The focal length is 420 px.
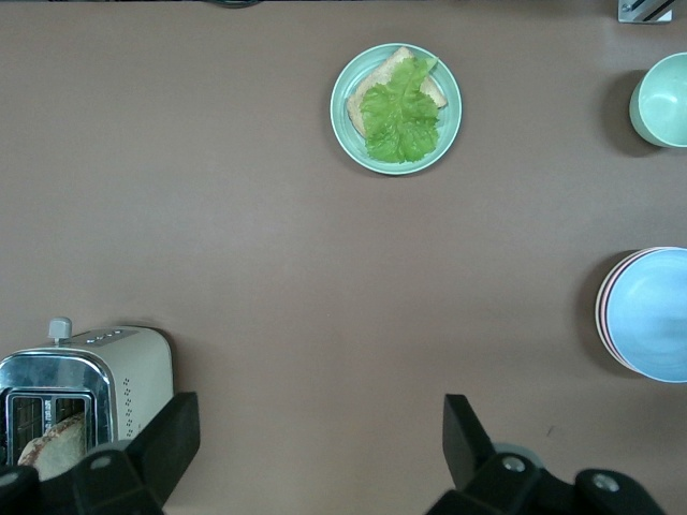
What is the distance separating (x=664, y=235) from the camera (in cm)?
65.3

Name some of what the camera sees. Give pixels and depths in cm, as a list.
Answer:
- pale blue plate (655, 311): 63.9 cm
- lettuce plate (396, 106): 61.9 cm
- toaster (118, 370): 51.4 cm

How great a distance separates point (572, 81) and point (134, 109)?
0.696 metres

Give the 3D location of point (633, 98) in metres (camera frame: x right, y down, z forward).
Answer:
(0.430, -0.246, 0.617)

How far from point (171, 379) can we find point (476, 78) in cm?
67.6

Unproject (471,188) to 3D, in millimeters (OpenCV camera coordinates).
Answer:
(197, -117, 656)

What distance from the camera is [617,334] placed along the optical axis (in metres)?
0.637

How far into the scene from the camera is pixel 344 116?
2.100ft

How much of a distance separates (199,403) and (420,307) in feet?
1.277

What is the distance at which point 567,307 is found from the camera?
65.9cm

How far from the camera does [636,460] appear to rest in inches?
26.11

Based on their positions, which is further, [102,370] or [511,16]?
[511,16]

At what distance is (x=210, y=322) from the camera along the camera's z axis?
667mm

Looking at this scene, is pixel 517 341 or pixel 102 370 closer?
pixel 102 370

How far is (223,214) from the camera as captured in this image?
0.662 metres

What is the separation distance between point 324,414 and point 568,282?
1.451ft

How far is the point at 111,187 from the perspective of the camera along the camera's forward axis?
664 mm
